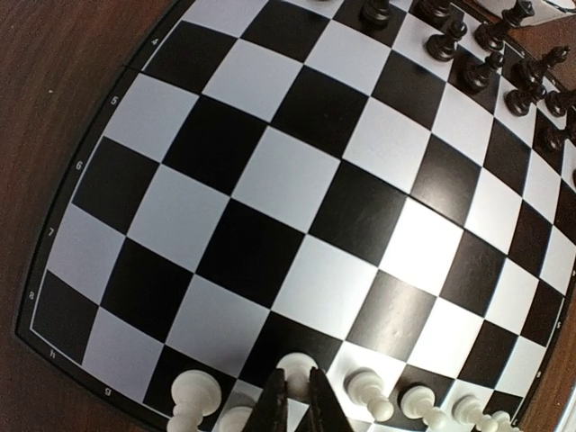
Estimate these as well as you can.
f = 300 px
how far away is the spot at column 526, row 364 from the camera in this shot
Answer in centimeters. 12.3 cm.
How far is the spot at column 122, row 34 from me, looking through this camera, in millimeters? 125 mm.
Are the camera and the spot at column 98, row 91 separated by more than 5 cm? Yes.
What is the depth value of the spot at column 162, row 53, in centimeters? 11.1 cm.
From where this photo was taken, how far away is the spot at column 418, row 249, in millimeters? 118 mm.
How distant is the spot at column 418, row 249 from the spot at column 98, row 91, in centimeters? 17.1 cm.
